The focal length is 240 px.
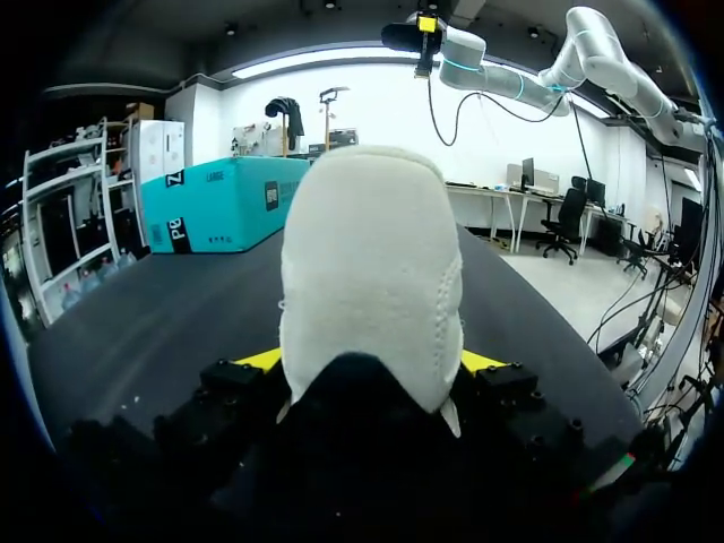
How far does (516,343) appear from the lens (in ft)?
0.512

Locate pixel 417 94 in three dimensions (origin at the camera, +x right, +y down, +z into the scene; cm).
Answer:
(66.9, -226.0, 249.7)

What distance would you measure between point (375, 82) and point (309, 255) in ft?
11.293

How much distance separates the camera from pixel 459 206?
10.069 feet

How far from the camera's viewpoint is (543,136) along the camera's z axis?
243.0 centimetres

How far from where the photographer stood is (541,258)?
2.370 metres

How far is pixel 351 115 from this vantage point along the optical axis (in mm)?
2679

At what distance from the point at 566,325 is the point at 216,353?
12.15 inches

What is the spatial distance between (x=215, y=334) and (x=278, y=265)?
0.153m

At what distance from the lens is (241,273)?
0.930 ft

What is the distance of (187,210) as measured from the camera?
328mm

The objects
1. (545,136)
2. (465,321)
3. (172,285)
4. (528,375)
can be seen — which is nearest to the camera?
(528,375)

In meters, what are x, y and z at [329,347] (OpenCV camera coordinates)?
(-0.010, 0.022, 0.062)

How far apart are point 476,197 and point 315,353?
341.4 cm

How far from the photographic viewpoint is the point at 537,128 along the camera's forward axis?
2.401m

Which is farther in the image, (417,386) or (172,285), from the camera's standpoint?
(172,285)

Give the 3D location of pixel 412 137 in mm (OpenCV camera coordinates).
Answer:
(583, -1660, 2726)

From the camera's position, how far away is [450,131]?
104.15 inches

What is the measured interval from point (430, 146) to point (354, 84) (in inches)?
52.99

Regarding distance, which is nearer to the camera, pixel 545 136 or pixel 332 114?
pixel 332 114

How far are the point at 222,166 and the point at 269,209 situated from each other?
0.148m

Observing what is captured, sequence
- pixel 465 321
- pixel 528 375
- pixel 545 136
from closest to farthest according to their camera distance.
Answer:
pixel 528 375 → pixel 465 321 → pixel 545 136

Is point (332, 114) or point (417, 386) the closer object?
point (417, 386)
